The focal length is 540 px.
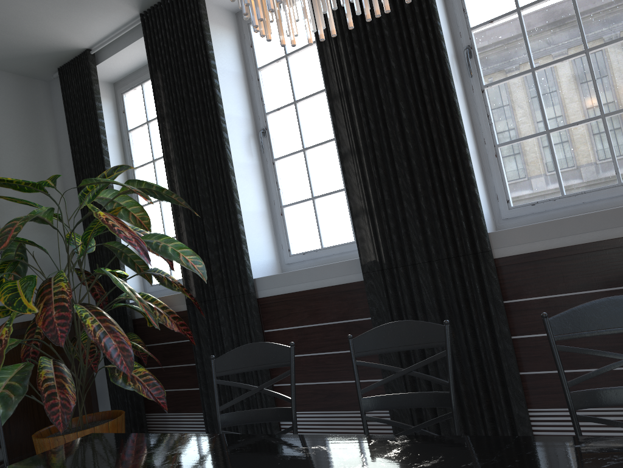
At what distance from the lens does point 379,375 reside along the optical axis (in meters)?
3.05

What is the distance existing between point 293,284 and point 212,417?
3.78 feet

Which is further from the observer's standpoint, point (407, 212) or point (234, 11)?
point (234, 11)

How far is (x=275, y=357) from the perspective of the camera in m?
2.02

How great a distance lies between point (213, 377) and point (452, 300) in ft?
4.19

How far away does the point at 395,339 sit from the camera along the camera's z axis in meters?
1.91

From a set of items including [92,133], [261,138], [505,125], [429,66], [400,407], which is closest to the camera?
[400,407]

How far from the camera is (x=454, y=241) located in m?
2.75

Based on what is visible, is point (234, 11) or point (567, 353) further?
point (234, 11)

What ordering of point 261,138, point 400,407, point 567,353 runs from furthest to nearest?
point 261,138 > point 567,353 > point 400,407

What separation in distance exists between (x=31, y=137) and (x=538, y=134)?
402cm

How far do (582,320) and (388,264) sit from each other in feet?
4.67

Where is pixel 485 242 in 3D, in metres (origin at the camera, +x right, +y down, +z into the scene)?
(0.85, 0.15, 2.63)

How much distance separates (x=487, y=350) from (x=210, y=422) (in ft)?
6.57

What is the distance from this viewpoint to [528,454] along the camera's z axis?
1.19 metres

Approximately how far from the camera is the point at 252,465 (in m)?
1.46

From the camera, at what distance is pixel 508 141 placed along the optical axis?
9.78 ft

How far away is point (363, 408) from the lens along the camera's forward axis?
75.4 inches

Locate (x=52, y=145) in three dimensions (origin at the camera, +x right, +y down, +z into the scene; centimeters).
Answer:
(-230, -59, 479)

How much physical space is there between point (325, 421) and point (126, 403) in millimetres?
1808

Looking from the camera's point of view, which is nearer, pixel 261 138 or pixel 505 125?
pixel 505 125

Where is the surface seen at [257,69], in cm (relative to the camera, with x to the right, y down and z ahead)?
(-40, -105, 396)

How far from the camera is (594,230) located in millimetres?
2428
